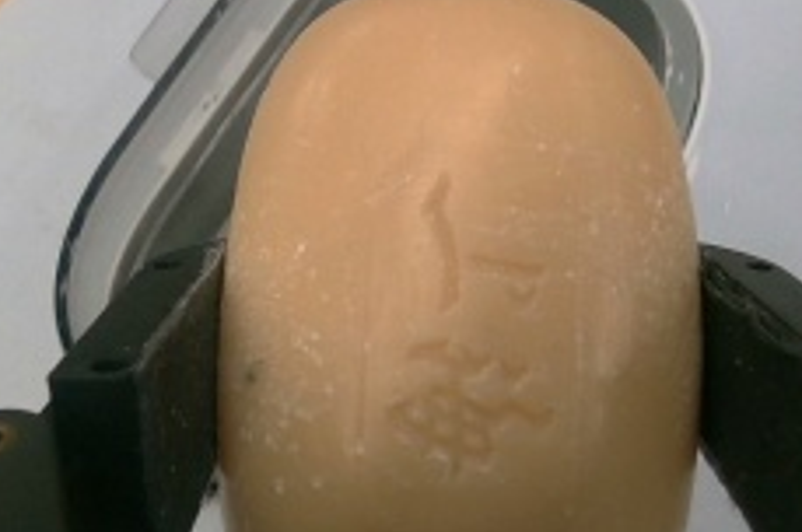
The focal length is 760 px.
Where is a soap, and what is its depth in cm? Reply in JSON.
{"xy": [460, 299], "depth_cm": 7.6}
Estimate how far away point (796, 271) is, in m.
0.184
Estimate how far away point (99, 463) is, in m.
0.071
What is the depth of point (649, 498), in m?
0.081
